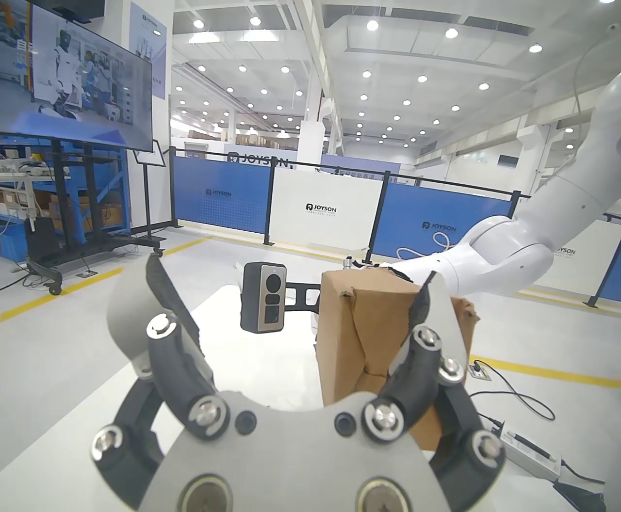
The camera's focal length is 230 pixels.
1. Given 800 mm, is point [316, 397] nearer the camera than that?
yep
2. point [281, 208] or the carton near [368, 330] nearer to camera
The nearer one is the carton near [368, 330].
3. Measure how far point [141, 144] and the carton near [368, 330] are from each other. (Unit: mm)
Roughly 2789 mm.
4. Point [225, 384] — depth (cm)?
Point [225, 384] sits about 39.8 cm away.
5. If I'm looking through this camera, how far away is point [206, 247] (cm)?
About 290.1 cm from the camera.
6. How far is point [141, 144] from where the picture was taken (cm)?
Roughly 215.6 cm.
